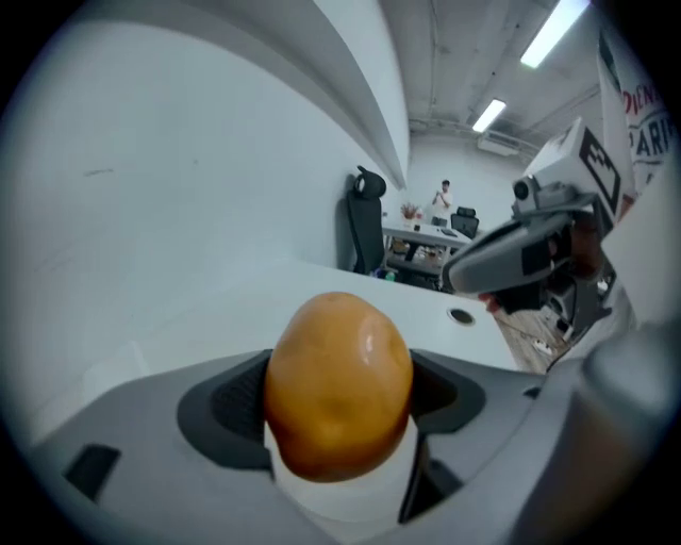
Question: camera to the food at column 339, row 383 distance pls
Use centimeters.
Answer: 6.3 centimeters

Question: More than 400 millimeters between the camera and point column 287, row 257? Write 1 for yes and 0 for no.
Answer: 1

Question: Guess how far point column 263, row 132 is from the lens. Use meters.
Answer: 0.302 meters

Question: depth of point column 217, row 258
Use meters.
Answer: 0.297 meters

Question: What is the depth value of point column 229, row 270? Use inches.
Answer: 13.0 inches

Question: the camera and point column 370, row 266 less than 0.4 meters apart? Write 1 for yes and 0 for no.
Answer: 0

